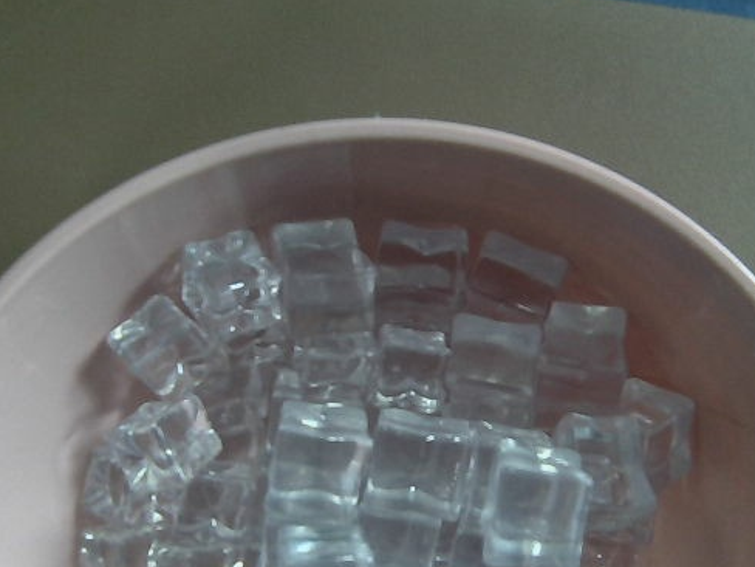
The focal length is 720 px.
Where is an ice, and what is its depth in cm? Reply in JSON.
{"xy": [515, 278], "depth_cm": 18.5}
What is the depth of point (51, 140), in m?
0.22
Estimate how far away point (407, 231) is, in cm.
18.3
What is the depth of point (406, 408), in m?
0.18
